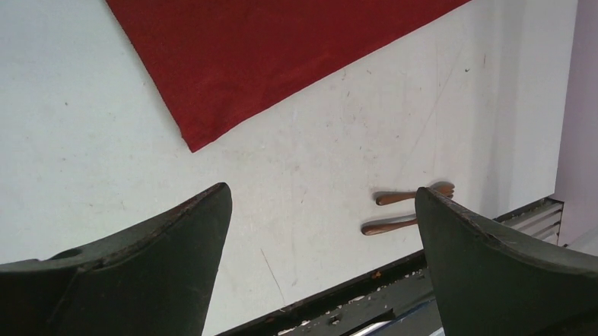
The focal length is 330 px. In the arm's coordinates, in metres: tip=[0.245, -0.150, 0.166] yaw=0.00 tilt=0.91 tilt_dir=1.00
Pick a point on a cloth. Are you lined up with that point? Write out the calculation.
Cloth: pixel (240, 35)
Where the gripper would land if lowered straight down: (215, 153)
Offset right in the picture ≈ 0.023 m
Offset up in the picture ≈ 0.098 m
Picture right, in the arm's axes = (cos(yaw), sin(yaw)) = (cos(0.00), sin(0.00)) = (1.000, 0.000)
Picture up, in the arm's axes = (-sin(yaw), cos(yaw)) = (0.000, 1.000)
Move = offset right × picture right + offset up × picture up = 0.023 × (1.000, 0.000) + 0.098 × (0.000, 1.000) = (0.023, 0.098) m
Goal = tip + move = (0.245, -0.150) + (0.023, 0.098) = (0.268, -0.052) m
Length of the move = √(0.023² + 0.098²) = 0.101 m
Lined up (within 0.02 m)? 0.101 ≥ 0.02, so no
